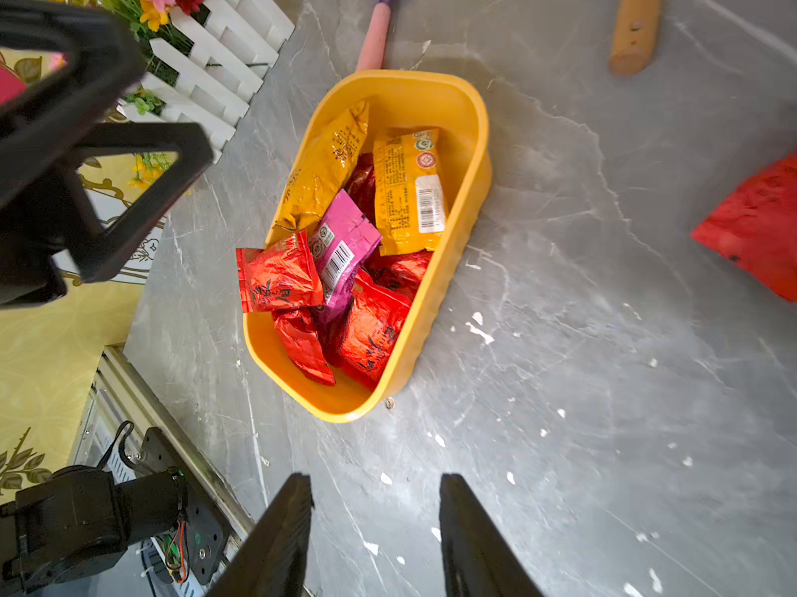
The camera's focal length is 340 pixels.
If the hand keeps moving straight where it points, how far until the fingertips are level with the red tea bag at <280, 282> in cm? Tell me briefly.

About 17.6 centimetres along the axis.

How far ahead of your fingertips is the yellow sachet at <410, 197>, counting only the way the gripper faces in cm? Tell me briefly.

19.0 centimetres in the pointing direction.

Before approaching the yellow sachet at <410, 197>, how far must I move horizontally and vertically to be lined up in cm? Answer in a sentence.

Move 2.9 centimetres to the right and 4.1 centimetres up to align with the yellow sachet at <410, 197>.

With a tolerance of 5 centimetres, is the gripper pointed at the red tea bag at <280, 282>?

No

